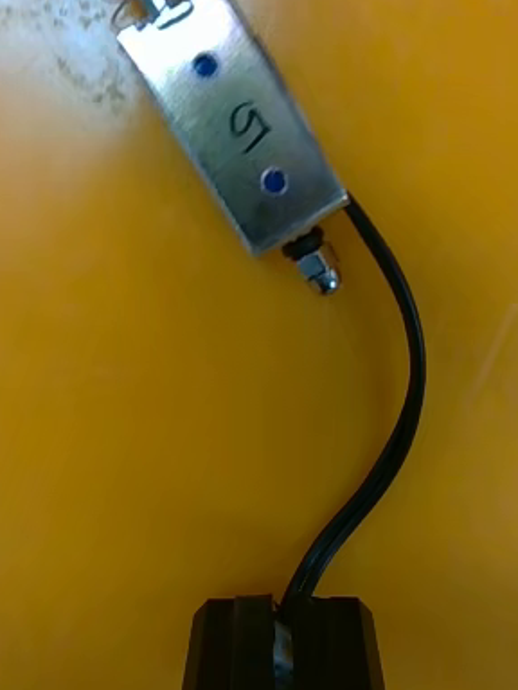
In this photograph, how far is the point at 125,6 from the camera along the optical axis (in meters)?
0.089

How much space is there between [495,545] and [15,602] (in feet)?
0.242

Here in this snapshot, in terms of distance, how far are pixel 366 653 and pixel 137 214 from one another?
0.064 metres

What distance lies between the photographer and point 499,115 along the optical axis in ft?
0.317

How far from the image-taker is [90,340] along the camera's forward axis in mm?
100

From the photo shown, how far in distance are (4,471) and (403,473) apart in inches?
2.30

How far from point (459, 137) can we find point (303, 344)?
37 millimetres

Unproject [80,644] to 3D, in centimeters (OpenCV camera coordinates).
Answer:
(-2.7, 4.5, 11.1)

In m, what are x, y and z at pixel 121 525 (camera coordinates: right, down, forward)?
(-0.020, 0.026, 0.107)

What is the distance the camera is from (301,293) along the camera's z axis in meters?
0.100

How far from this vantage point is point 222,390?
0.338ft

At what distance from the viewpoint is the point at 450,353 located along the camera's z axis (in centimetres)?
10.5

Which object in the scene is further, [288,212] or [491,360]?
[491,360]

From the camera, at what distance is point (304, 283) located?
100mm

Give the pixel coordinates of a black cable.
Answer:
[412, 412]

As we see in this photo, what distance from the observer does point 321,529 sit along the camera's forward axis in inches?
4.32
